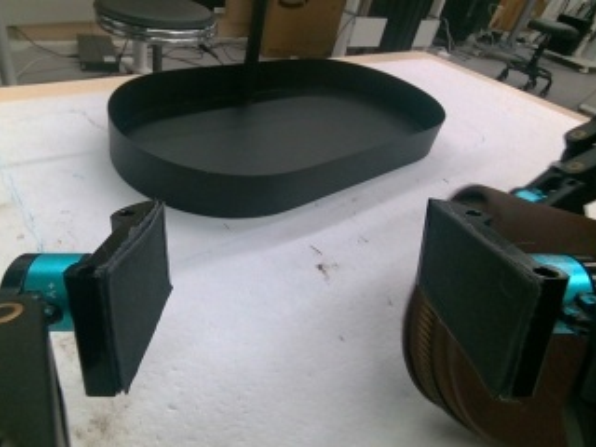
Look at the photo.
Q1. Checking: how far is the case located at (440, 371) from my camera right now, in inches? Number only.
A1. 5

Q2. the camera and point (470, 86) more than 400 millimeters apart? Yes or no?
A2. yes

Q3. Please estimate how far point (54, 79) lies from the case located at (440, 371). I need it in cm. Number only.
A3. 207

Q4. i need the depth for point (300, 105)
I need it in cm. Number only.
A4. 39

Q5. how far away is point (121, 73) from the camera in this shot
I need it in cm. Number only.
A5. 193

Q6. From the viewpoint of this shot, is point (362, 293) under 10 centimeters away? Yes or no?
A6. no

